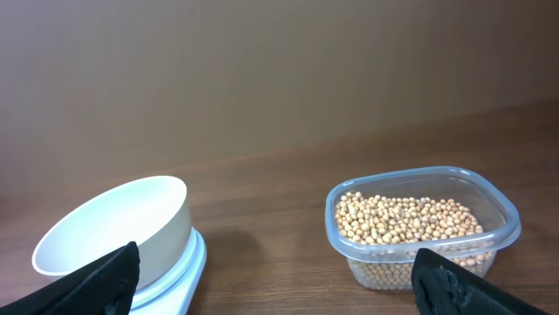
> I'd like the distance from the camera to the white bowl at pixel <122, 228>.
Somewhere near 388 millimetres.
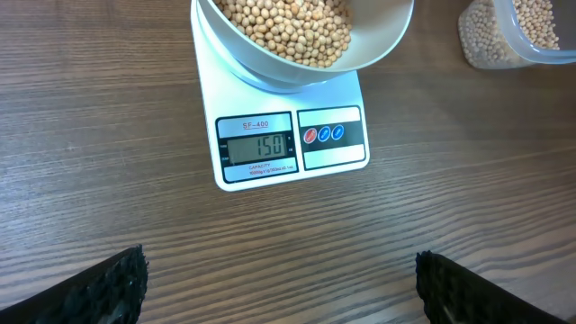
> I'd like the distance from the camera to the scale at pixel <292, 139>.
Somewhere near 264 millimetres.
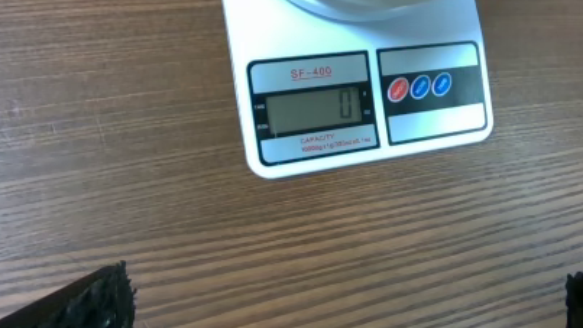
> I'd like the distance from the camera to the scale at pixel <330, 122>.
Somewhere near 255 millimetres.
